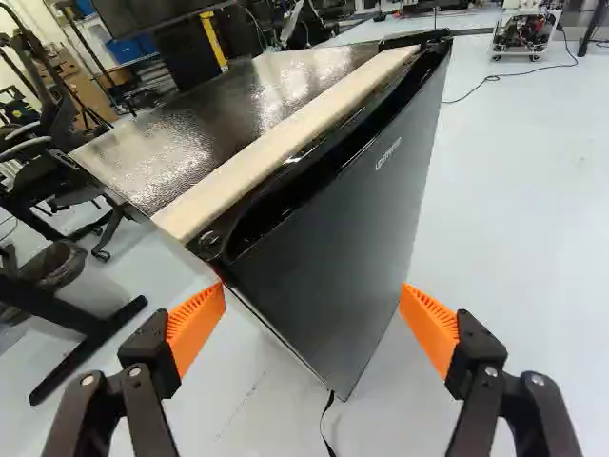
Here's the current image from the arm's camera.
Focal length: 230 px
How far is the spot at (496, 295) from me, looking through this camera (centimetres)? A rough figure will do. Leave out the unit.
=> 83
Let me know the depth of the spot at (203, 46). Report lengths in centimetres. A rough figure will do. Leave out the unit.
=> 300
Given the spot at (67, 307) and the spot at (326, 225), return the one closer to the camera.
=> spot at (326, 225)
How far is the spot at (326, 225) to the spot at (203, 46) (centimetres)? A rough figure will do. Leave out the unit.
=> 409
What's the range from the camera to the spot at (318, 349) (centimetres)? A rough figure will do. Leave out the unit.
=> 34
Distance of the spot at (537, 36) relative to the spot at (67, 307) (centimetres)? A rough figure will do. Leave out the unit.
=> 405
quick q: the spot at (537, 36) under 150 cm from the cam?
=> No.
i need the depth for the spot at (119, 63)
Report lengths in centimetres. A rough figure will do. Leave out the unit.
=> 297
